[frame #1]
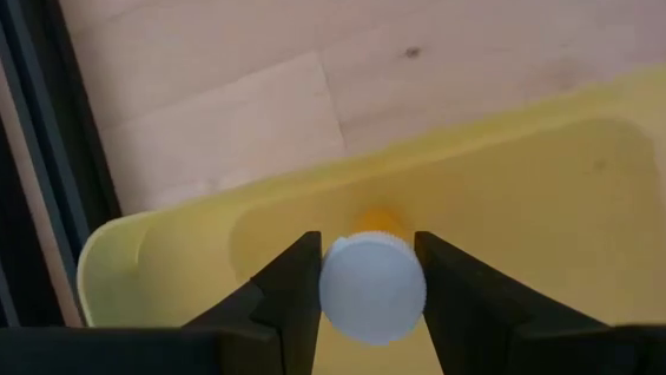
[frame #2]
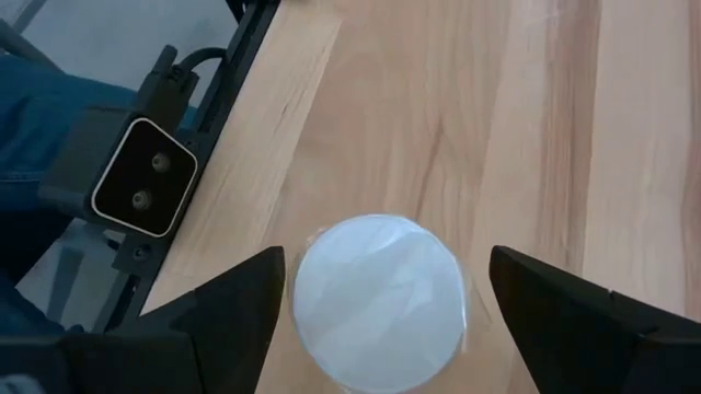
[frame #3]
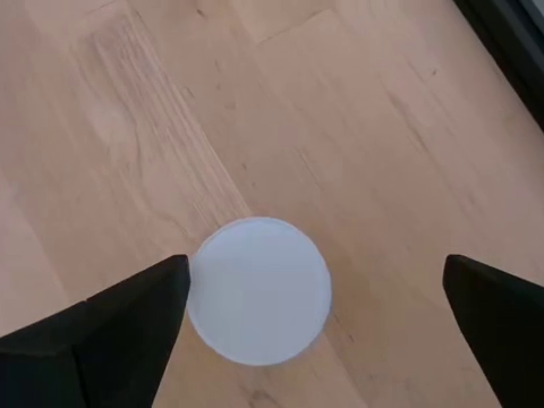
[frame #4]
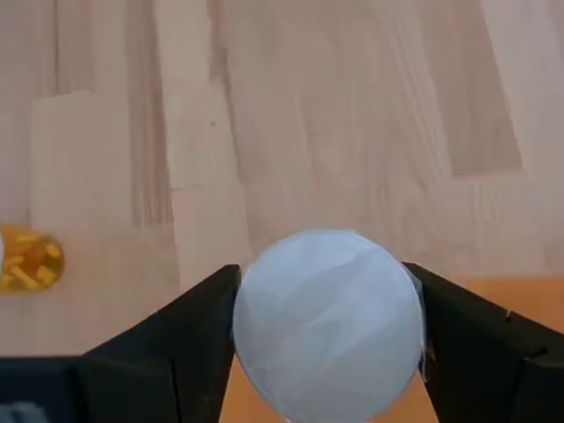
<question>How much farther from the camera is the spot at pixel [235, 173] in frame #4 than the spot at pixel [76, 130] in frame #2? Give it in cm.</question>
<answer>11.5 cm</answer>
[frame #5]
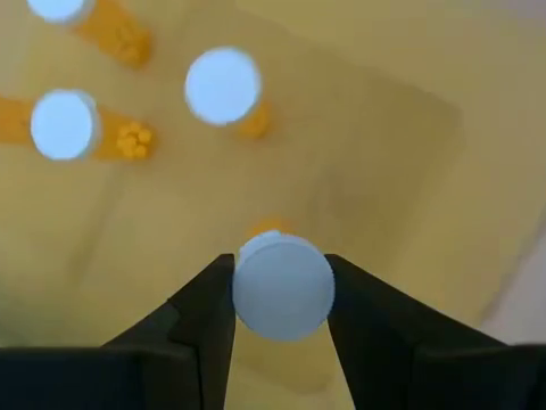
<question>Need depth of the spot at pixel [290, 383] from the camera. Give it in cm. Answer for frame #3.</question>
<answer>16.8 cm</answer>
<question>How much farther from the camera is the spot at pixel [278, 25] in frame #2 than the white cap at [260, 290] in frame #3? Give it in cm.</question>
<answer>10.6 cm</answer>
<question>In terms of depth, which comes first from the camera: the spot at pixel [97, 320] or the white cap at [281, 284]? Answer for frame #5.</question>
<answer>the white cap at [281, 284]</answer>
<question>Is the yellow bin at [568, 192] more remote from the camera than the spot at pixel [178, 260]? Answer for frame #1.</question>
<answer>no</answer>
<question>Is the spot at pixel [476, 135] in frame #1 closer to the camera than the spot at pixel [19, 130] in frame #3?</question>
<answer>yes</answer>
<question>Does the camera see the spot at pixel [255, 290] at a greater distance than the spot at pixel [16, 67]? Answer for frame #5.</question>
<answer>no</answer>
